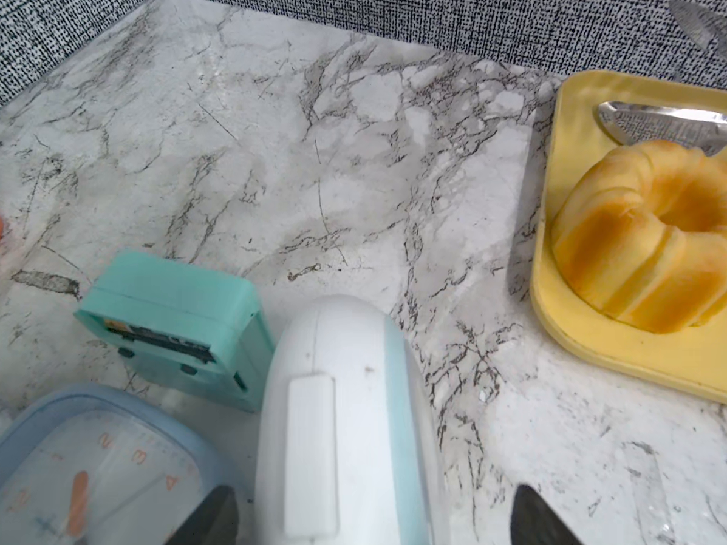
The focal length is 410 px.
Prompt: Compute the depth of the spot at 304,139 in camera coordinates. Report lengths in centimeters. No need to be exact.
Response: 28 centimeters

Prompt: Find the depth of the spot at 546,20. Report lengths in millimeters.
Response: 358 millimeters

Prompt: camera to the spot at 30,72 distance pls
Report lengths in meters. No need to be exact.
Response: 0.33 meters

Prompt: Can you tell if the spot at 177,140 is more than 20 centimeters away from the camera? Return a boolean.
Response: true

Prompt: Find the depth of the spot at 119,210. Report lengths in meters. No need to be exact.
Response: 0.24 meters

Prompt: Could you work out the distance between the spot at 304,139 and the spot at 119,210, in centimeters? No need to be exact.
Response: 12 centimeters

